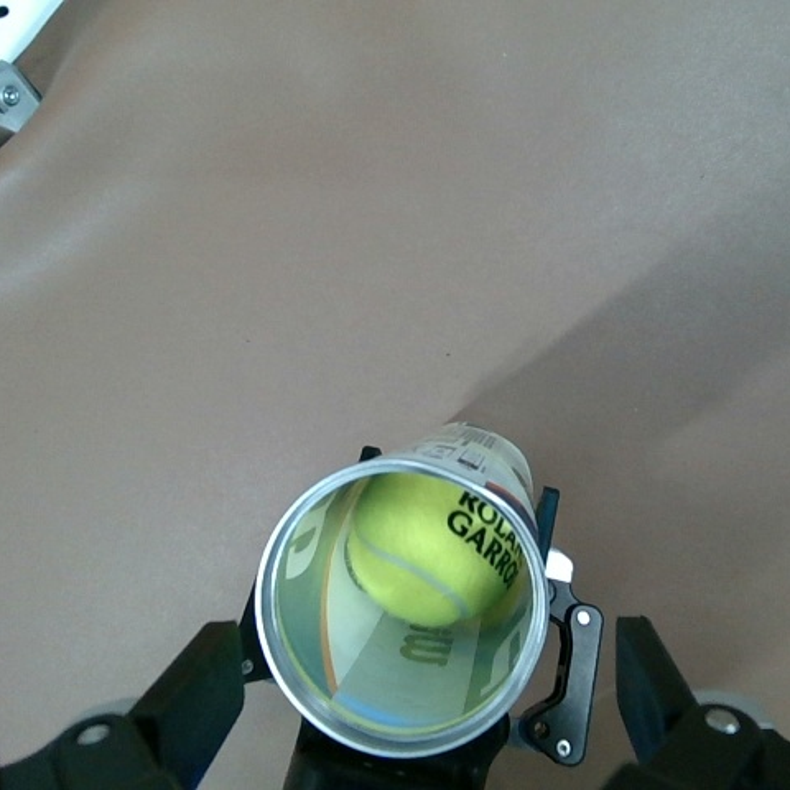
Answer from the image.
side-to-side offset of the can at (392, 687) from fingertips
0.011 meters left
alignment move for the tennis ball at (432, 552)?
0.000 meters right / 0.015 meters up
What's the approach-axis offset to the tennis ball at (432, 552) from the fingertips?
0.015 meters
Robot, how far forward along the approach axis is the can from your fingertips?
0.007 meters
In the image, to point at the can, up or down for the end effector?
down
